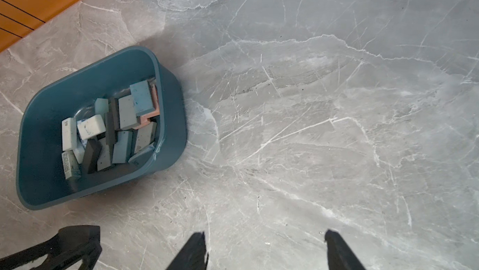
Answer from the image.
How far left/right must the TCP travel to sit in line with the blue-grey eraser at pixel (144, 105)? Answer in m. No need to be exact. Positive means right.

-0.17

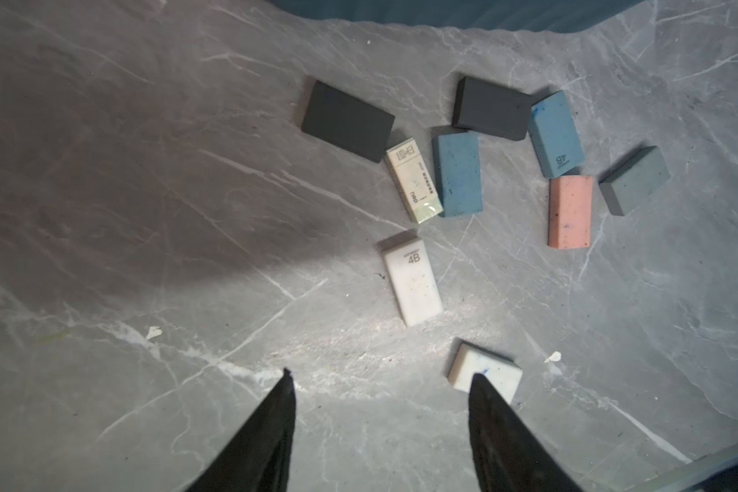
How far left/right must the TCP travel to sit in line with the black eraser at pixel (351, 124)? Answer in m. No need to be exact. Count right as positive.

-0.02

